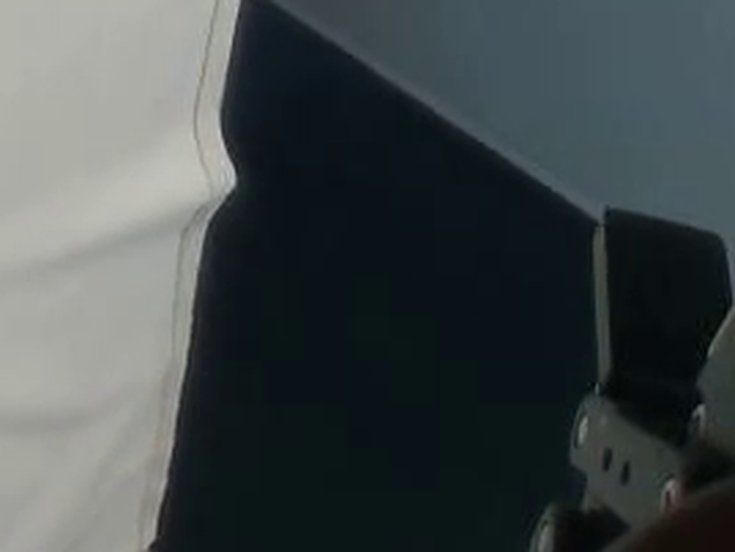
closer to camera (pixel (280, 91) vs pixel (77, 526)):
pixel (77, 526)
measured depth of pixel (487, 225):
1.58 meters
line length pixel (77, 526) to pixel (487, 225):
0.61 meters
depth reading for pixel (244, 296):
1.46 meters
